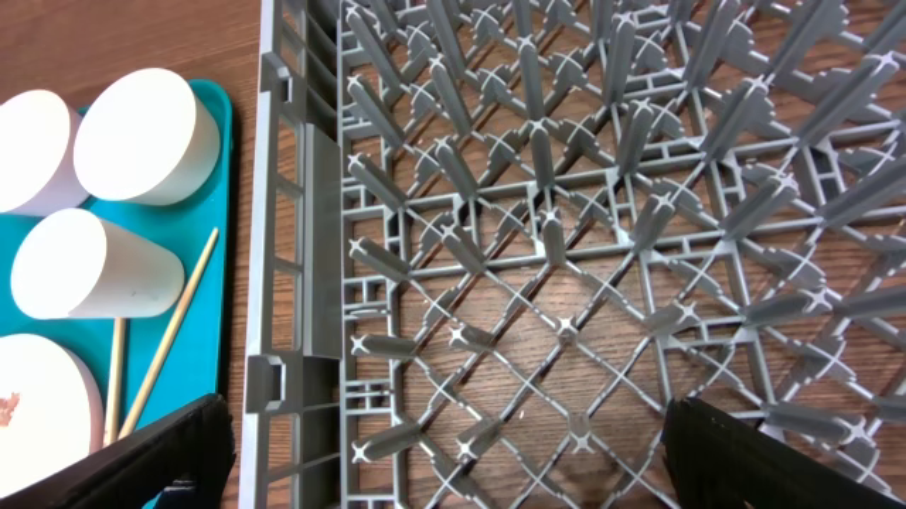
> What is the forward (approach-axis) distance from the jaw tips to the grey dish rack at (x=709, y=163)?
(a) 11 centimeters
(b) 22 centimeters
(c) 6 centimeters
(b) 22 centimeters
> How much more must the gripper move forward for its fingers to be level with the teal tray at (x=177, y=225)?
(a) 30 centimeters
(b) 18 centimeters
(a) 30 centimeters
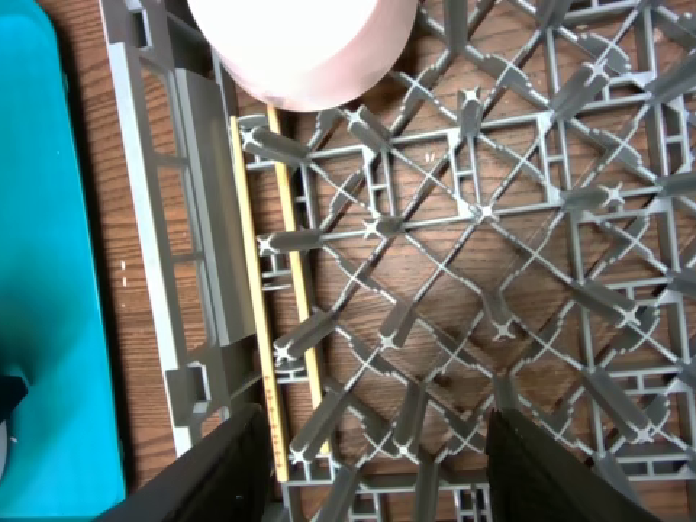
> What is the forward (approach-axis) distance from the jaw tips to the teal tray at (x=6, y=255)?
(a) 17 centimeters
(b) 25 centimeters
(c) 39 centimeters
(b) 25 centimeters
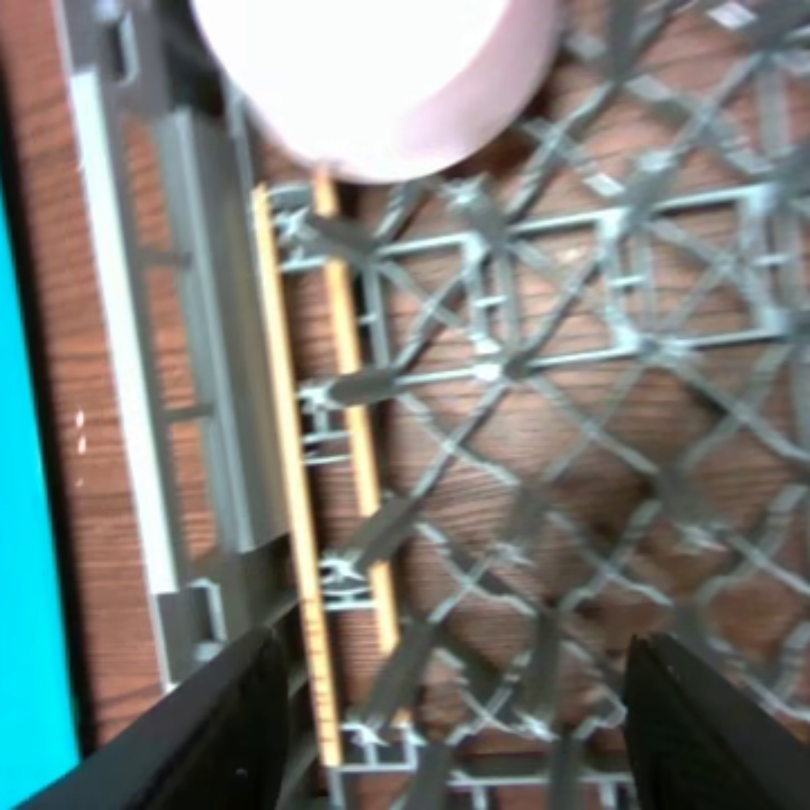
> What is the forward (approach-axis) distance from the jaw tips to the dish rack at (x=748, y=336)?
(a) 19 centimeters
(b) 12 centimeters
(a) 19 centimeters
